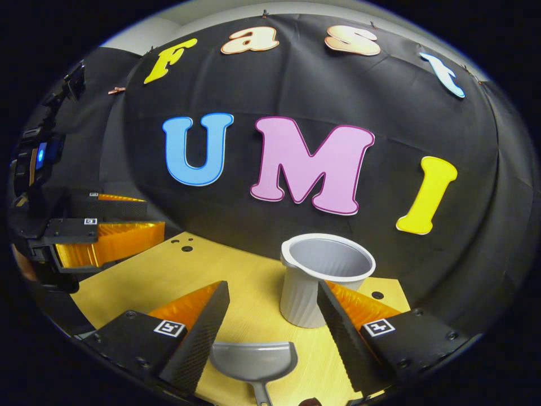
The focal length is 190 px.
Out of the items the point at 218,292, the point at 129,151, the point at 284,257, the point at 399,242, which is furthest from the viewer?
the point at 129,151

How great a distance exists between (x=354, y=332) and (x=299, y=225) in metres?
0.559

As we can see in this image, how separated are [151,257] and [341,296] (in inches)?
29.65

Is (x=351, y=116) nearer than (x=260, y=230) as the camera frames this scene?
Yes

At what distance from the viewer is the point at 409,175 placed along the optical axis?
437 mm

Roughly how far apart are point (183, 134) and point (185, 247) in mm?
546

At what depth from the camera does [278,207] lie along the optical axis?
2.018ft

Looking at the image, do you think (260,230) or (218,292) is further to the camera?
(260,230)

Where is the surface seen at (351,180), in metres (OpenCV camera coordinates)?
(0.247, -0.078, 0.509)

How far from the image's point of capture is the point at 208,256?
69.8 cm

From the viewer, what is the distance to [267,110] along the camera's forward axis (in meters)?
0.504

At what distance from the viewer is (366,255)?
15.17 inches

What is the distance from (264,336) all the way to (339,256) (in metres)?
0.322

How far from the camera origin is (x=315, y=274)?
0.309 metres

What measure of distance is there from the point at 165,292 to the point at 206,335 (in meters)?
0.517

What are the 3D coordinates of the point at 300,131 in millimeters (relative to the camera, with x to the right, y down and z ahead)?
(89, -247, 502)

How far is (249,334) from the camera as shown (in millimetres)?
341

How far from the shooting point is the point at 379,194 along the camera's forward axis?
496 mm

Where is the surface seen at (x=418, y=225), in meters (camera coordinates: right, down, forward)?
(0.514, 0.086, 0.467)

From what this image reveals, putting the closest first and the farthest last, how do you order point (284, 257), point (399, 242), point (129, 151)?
point (284, 257), point (399, 242), point (129, 151)

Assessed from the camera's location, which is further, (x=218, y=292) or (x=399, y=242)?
(x=399, y=242)

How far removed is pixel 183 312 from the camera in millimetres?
86

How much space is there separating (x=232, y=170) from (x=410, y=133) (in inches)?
24.03
